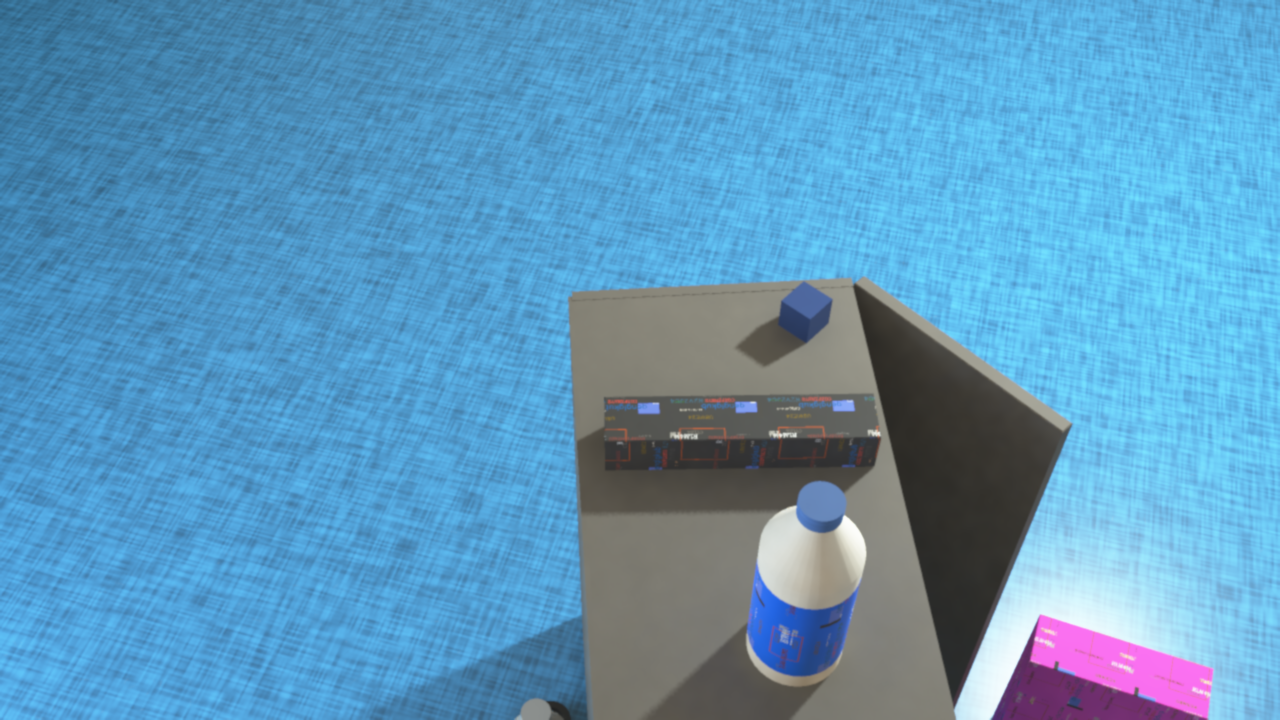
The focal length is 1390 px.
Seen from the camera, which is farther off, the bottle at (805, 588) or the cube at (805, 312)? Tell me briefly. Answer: Farther: the cube
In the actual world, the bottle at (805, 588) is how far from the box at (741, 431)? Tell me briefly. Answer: ~0.21 metres
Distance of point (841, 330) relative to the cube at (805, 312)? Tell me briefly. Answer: Looks like 0.05 metres.
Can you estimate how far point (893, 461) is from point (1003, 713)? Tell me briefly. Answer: Somewhere around 0.50 metres.
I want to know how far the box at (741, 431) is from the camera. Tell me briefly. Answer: Close to 1.07 metres.
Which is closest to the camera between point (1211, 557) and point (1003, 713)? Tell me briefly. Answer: Pretty sure it's point (1003, 713).
